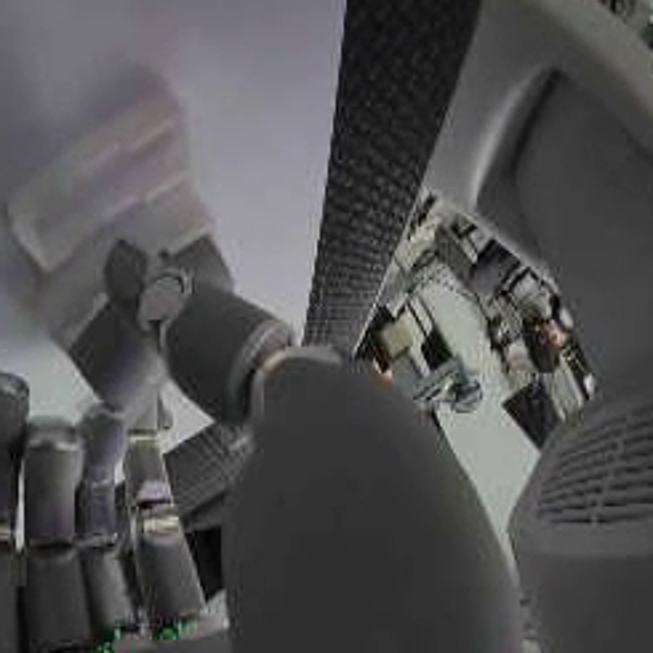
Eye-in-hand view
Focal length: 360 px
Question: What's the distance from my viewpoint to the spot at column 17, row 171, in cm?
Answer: About 7.2cm

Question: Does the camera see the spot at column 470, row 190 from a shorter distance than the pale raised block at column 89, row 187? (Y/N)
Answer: N

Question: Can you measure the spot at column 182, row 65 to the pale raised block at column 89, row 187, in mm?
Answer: About 40mm

